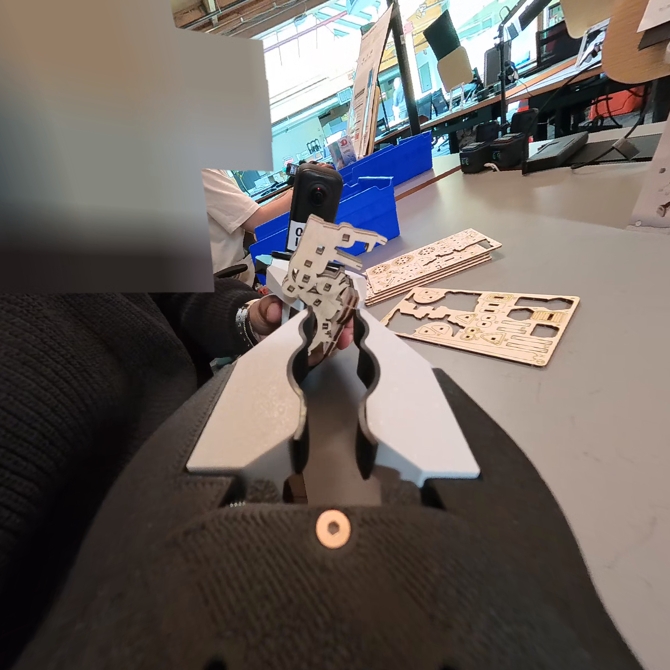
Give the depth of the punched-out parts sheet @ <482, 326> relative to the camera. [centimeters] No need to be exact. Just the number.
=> 26
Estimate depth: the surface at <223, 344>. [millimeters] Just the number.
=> 351
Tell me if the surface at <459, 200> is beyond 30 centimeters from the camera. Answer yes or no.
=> yes
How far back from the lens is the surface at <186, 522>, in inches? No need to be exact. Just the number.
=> 2
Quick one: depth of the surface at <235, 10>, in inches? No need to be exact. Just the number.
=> 176
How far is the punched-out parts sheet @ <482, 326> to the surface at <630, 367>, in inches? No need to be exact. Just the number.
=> 4
